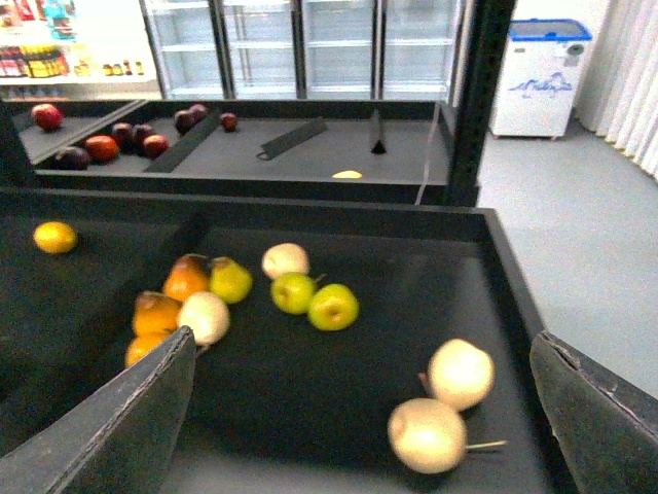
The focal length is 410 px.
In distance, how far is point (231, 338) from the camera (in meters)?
0.649

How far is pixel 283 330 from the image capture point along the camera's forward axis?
0.663 m

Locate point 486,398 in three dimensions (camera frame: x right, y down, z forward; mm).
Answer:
(207, 193, 535)

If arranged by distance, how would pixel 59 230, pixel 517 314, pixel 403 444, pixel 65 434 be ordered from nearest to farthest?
1. pixel 65 434
2. pixel 403 444
3. pixel 517 314
4. pixel 59 230

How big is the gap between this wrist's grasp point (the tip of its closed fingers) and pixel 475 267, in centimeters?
75.0

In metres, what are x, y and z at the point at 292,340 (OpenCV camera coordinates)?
(-0.058, 0.139, 0.647)

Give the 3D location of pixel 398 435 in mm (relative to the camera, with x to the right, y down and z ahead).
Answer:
(76, 202, 448)

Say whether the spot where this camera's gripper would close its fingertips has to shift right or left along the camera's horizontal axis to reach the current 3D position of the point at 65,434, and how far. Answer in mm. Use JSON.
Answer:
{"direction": "left", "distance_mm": 50}

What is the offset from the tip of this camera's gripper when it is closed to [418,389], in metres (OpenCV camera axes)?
(0.115, 0.166, 0.459)

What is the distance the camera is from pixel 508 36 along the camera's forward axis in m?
0.707

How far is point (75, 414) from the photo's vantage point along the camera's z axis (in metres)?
0.069

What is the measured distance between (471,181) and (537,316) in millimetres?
372

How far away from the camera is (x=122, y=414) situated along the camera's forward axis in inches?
2.76

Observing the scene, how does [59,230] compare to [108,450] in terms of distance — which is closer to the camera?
[108,450]

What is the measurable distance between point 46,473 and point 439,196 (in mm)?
913

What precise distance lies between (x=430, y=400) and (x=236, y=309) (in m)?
0.364

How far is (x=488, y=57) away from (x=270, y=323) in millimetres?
602

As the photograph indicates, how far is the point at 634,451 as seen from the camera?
70mm

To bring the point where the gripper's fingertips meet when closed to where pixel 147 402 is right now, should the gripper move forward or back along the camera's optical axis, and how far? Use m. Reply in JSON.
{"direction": "back", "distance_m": 0.024}

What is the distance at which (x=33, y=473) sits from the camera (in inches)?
2.29

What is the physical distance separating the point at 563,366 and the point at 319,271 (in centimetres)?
71.0

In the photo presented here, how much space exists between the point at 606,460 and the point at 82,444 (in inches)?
3.63

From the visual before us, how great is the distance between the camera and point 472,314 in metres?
0.691

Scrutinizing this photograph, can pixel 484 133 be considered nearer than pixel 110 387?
No

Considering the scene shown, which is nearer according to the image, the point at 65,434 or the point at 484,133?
the point at 65,434

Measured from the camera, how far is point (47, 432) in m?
0.066

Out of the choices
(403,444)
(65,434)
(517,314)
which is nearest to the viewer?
(65,434)
